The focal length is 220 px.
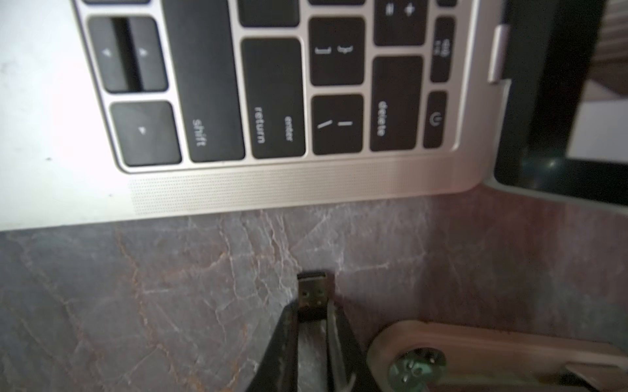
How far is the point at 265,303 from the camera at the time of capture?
0.308ft

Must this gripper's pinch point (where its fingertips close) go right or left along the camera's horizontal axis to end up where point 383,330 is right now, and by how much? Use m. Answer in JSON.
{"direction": "right", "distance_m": 0.034}

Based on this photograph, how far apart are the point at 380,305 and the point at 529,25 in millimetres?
108

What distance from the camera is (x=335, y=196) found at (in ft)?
0.247

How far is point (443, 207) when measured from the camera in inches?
3.61

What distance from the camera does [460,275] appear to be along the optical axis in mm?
102

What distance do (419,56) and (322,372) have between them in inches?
5.10

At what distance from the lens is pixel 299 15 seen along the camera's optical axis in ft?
0.198

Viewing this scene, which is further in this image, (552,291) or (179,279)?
(552,291)

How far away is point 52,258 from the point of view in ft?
0.256

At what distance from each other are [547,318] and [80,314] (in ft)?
0.718

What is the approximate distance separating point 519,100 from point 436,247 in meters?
0.058

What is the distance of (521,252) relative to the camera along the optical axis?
10.3cm

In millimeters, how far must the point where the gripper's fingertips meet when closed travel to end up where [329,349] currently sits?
27

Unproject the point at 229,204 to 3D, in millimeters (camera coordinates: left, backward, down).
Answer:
(26, -72, 4)

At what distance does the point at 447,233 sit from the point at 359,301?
0.157 ft

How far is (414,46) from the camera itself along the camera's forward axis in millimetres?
66

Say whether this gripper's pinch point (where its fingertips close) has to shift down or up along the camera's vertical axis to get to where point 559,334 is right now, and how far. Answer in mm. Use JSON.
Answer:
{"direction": "down", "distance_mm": 23}

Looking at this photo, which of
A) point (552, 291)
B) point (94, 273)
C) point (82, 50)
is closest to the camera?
point (82, 50)

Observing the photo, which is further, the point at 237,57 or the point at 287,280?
the point at 287,280

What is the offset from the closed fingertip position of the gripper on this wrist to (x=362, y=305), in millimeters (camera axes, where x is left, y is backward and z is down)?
(-23, -5, -2)

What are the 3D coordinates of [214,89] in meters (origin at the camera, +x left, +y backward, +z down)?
(0.027, -0.062, -0.027)

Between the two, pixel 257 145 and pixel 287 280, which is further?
pixel 287 280

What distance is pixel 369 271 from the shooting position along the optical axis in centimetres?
9.6

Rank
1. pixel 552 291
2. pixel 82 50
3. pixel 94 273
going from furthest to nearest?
1. pixel 552 291
2. pixel 94 273
3. pixel 82 50

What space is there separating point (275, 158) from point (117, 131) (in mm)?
45

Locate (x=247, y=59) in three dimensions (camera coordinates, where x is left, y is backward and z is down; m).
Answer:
(0.018, -0.062, -0.034)
